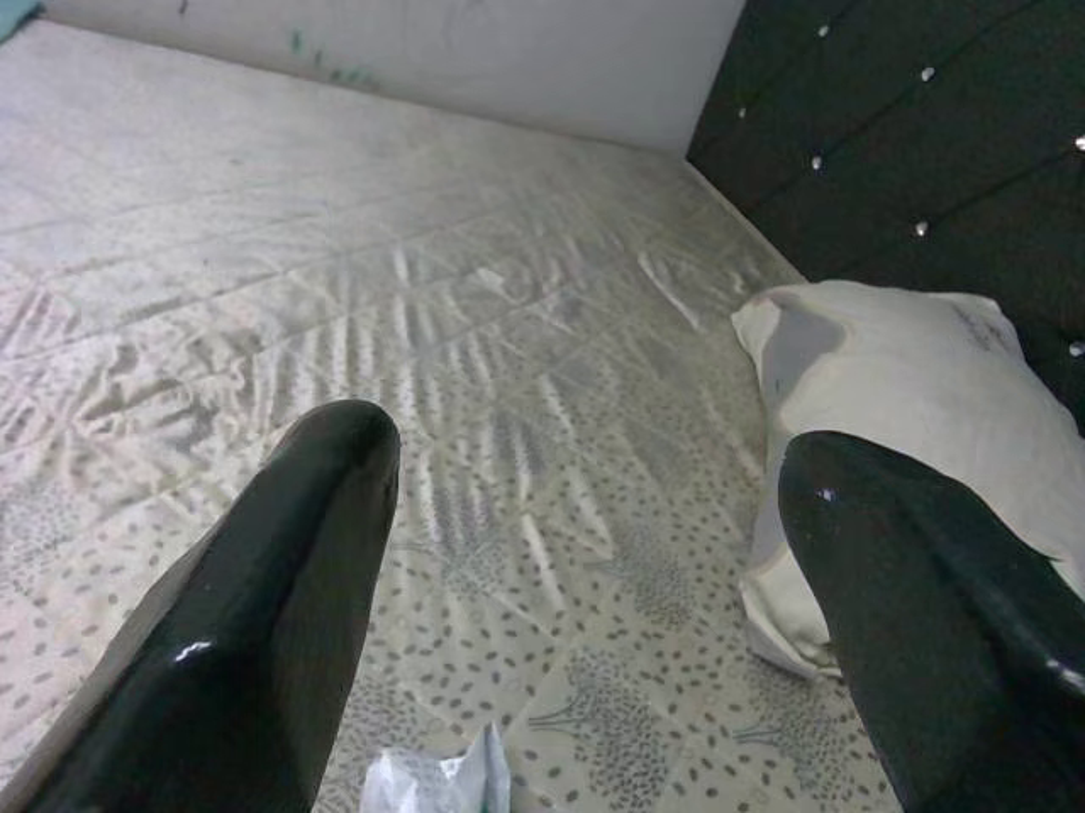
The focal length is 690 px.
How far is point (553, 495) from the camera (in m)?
0.596
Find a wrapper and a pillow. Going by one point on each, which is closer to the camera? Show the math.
Wrapper: pixel (439, 783), depth ~ 36.5 cm
Pillow: pixel (899, 409), depth ~ 59.3 cm
Depths: 36.5 < 59.3
Closer: wrapper
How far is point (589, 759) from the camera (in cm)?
42.5
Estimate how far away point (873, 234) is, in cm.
104.4
